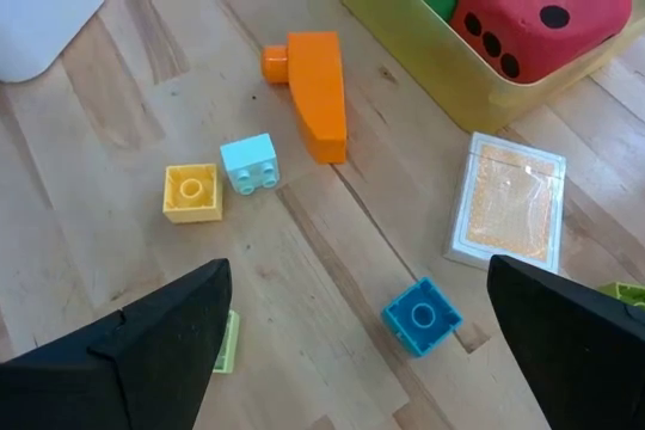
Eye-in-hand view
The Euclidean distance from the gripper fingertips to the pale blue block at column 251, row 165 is 0.15 meters.
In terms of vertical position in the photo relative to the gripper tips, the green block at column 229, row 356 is further down.
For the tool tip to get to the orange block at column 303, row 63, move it 0.03 meters to the left, 0.06 meters up and 0.19 meters forward.
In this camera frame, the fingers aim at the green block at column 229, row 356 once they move down.
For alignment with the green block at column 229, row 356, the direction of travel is left.
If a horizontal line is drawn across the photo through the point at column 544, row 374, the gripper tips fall above it.
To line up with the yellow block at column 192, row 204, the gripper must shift left.
